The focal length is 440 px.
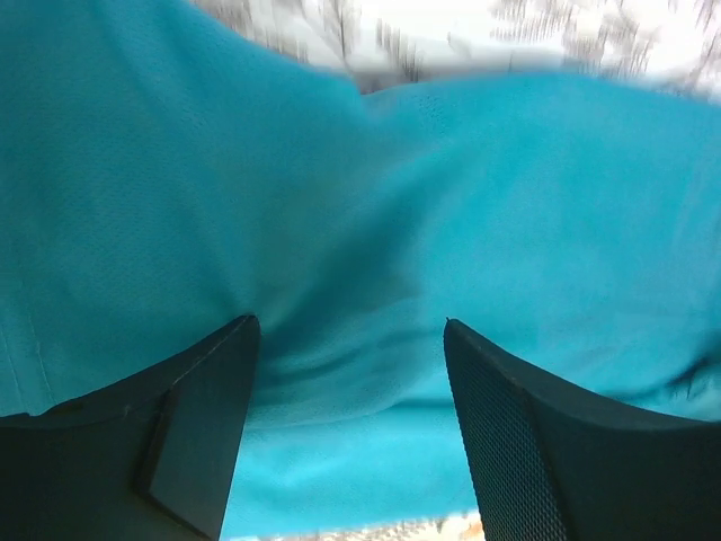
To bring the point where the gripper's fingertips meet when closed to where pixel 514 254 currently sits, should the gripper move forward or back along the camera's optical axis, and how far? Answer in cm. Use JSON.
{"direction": "forward", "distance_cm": 2.0}

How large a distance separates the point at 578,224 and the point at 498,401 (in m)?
0.109

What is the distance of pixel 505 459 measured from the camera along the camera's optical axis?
89mm

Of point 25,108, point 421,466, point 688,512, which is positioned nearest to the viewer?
point 688,512

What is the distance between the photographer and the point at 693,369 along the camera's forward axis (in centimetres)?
26.6

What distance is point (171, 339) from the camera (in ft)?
0.455

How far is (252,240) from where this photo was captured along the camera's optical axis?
0.132 m

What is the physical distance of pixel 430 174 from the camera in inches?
5.38

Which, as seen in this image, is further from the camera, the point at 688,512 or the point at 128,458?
the point at 128,458

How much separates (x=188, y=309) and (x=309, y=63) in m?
0.080

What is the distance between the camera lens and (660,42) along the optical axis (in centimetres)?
14.1

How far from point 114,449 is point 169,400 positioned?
0.019 metres

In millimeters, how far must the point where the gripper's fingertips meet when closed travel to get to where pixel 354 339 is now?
11

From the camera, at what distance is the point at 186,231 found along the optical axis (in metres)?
0.124

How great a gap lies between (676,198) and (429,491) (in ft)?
0.592

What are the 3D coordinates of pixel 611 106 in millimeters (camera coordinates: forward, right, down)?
(146, 87, -56)

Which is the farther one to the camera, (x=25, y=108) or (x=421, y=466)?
(x=421, y=466)

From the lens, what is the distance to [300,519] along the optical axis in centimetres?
20.2

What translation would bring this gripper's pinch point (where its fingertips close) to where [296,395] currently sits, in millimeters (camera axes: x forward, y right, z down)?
(13, -19, 26)

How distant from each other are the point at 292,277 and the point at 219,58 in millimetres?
66

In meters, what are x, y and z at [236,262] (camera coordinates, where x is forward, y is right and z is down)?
(0.134, -0.035, -0.004)

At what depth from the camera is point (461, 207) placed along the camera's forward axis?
5.87 inches

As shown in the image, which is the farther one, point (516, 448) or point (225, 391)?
point (225, 391)

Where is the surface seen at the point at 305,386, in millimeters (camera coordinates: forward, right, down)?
(162, -17, 41)

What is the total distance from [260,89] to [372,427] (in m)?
0.140

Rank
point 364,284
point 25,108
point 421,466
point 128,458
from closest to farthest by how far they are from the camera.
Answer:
point 128,458 < point 25,108 < point 364,284 < point 421,466

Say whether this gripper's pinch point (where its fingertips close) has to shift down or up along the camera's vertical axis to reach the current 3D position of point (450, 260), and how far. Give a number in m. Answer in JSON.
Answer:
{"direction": "up", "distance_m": 0.023}
